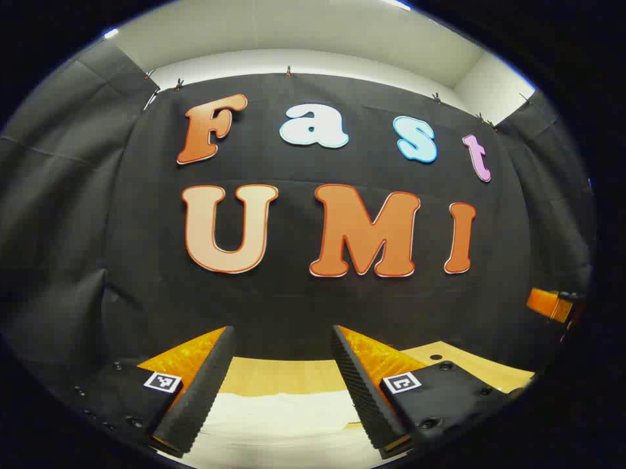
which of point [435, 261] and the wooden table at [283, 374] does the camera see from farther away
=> Point [435, 261].
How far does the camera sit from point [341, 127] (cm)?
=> 78.1cm.
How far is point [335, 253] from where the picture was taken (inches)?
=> 28.1in.
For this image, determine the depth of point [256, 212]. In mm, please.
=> 691mm.
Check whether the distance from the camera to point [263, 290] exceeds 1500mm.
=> No.
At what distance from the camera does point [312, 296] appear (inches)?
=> 27.9in.
